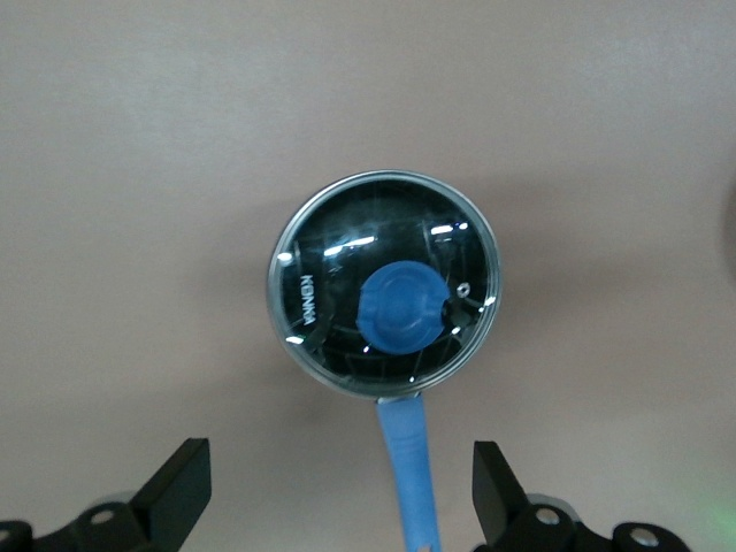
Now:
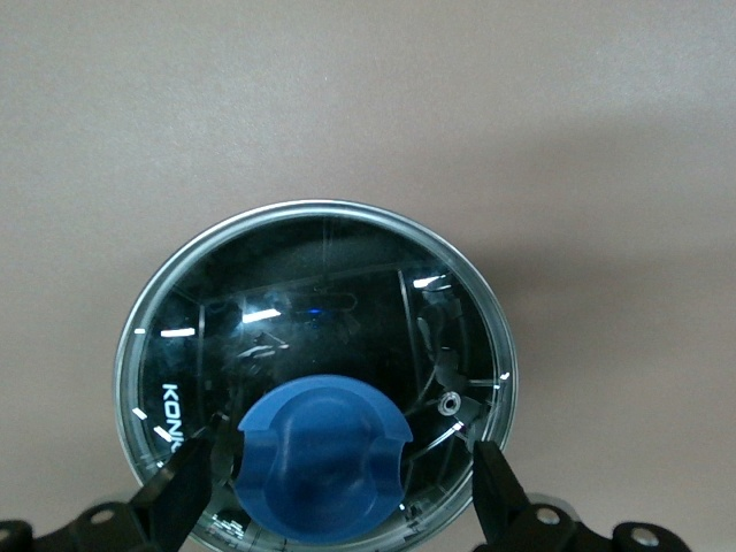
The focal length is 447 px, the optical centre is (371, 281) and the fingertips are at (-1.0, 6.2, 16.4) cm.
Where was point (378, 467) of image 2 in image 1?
[432, 307]
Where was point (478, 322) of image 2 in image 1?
[477, 248]
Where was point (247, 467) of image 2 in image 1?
[365, 309]
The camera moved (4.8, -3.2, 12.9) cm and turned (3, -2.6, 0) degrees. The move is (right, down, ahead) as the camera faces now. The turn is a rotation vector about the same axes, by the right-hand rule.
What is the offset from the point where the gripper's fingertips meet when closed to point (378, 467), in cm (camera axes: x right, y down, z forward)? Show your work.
In image 1: (432, 307)
Lens distortion: small
With the camera's turn undone = (432, 307) rotated by (-3, 2.6, 0) degrees = (453, 331)
Parallax in y = 331 - 467 = -136 px
Pixels from centre = 331 - 281 = 50 px
Depth = (focal length * move down - pixels from centre * move ahead) / parallax = (447 * (-3.2) - 50 * 12.9) / (-136) = (-1430.4 - 645) / (-136) = -2075.4 / (-136) = 15.3 cm
Right of the camera = (x - centre x) * depth / focal length = (378 - 371) * 15.3 / 447 = 0.2 cm
Down from the camera = (y - centre y) * depth / focal length = (467 - 281) * 15.3 / 447 = 6.4 cm
From the fingertips = (right, down, depth) - fingertips = (0.2, 6.4, 15.3) - (-1.0, 6.2, 16.4) = (1.2, 0.2, -1.1) cm
Between the fingers? yes
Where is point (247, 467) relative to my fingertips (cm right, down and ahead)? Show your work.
In image 1: (365, 309)
Lens distortion: small
With the camera's turn undone = (365, 309) rotated by (-3, 2.6, 0) degrees = (385, 333)
Parallax in x = 385 - 247 = 138 px
Pixels from centre = 385 - 371 = 14 px
Depth = (focal length * move right - pixels from centre * move ahead) / parallax = (447 * 4.8 - 14 * 12.9) / 138 = (2145.6 - 180.6) / 138 = 1965 / 138 = 14.2 cm
Right of the camera = (x - centre x) * depth / focal length = (247 - 371) * 14.2 / 447 = -3.9 cm
Down from the camera = (y - centre y) * depth / focal length = (467 - 281) * 14.2 / 447 = 5.9 cm
From the fingertips = (right, down, depth) - fingertips = (-3.9, 5.9, 14.2) - (-1.0, 6.2, 16.4) = (-2.9, -0.3, -2.2) cm
Between the fingers? maybe
